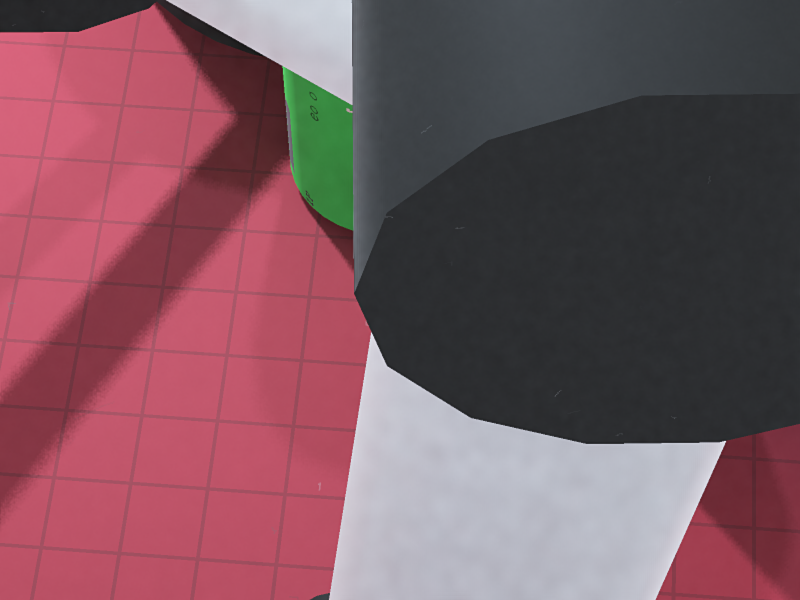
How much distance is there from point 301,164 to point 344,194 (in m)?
0.02

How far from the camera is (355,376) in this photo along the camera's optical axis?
88.5 cm

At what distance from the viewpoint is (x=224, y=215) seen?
92.5cm

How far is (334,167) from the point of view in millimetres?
881

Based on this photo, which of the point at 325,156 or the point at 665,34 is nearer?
the point at 665,34

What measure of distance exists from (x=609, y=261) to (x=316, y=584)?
1.799 feet

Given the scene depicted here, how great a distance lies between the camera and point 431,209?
0.961 feet

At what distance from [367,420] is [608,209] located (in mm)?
144

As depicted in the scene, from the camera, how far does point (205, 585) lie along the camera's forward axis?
2.750 ft

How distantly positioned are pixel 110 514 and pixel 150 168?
0.16 metres

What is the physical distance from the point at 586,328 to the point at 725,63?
5.5 centimetres

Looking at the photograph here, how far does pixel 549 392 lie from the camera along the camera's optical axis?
1.095ft

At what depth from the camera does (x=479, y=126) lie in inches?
11.13

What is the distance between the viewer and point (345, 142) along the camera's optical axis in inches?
34.00

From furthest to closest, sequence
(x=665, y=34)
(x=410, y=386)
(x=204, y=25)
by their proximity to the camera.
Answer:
(x=204, y=25), (x=410, y=386), (x=665, y=34)

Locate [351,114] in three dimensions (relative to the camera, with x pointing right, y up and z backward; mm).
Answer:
(-18, 69, -847)

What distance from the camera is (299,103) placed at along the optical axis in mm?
866

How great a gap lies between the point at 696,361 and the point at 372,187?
0.06 metres

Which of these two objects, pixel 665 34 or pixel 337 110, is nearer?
pixel 665 34

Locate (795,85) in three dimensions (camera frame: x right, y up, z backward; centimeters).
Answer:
(4.7, 2.6, -27.4)

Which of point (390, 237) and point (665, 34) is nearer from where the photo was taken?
point (665, 34)

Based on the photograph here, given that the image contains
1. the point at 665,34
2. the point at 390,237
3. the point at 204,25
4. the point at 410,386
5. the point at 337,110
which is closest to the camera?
the point at 665,34

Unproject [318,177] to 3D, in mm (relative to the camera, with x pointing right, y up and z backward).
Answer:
(-32, 48, -896)
